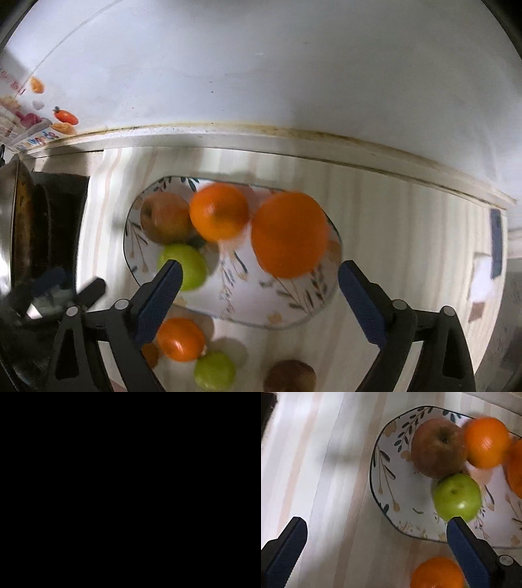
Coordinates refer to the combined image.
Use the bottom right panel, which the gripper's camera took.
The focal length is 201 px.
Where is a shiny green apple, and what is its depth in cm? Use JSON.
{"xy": [456, 496], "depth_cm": 19.1}
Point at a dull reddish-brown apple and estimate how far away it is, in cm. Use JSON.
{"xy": [438, 447], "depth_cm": 18.8}
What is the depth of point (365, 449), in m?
0.250
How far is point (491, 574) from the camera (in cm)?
6.3
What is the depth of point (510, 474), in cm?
20.7
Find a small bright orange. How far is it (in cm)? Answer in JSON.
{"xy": [486, 442], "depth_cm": 20.0}
